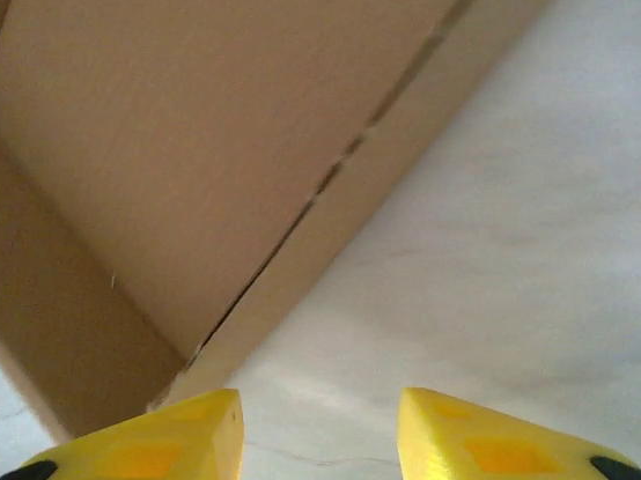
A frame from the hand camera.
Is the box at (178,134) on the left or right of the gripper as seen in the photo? left
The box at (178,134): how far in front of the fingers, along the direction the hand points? about 54 millimeters
